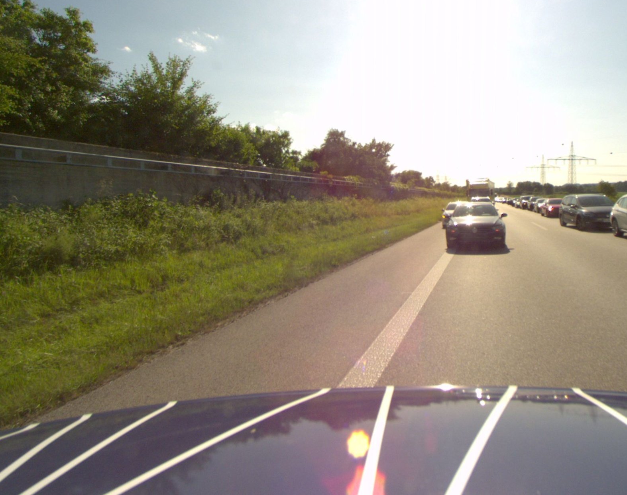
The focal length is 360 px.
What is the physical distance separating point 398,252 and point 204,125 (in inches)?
297

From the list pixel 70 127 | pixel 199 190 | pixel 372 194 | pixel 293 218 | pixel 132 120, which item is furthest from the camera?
pixel 372 194

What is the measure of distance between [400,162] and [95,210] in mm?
27870

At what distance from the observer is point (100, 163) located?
30.1ft

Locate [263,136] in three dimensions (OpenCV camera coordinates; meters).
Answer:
(-2.27, -5.47, 18.19)

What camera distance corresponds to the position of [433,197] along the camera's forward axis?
5645 cm

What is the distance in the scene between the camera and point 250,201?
46.8ft

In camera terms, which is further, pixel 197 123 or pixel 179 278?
pixel 197 123

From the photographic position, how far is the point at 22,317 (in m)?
6.27

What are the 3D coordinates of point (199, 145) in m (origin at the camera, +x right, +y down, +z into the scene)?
(-3.57, -3.39, 12.62)

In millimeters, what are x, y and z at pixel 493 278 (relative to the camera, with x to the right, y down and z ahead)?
(3771, 672, 7084)

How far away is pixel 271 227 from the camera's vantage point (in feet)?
44.1

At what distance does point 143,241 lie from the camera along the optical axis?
914 centimetres

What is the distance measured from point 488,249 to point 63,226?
35.6 ft

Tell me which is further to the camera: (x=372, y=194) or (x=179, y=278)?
(x=372, y=194)

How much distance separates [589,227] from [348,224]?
11.0 meters

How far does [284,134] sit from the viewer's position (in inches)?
733

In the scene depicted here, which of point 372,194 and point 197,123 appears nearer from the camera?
point 197,123

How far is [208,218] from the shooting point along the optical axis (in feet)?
36.8

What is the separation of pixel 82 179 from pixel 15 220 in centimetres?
169

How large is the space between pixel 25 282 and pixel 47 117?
4672 millimetres

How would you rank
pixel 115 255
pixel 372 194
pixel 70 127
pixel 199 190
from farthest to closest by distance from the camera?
1. pixel 372 194
2. pixel 199 190
3. pixel 70 127
4. pixel 115 255

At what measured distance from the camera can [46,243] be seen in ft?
25.8
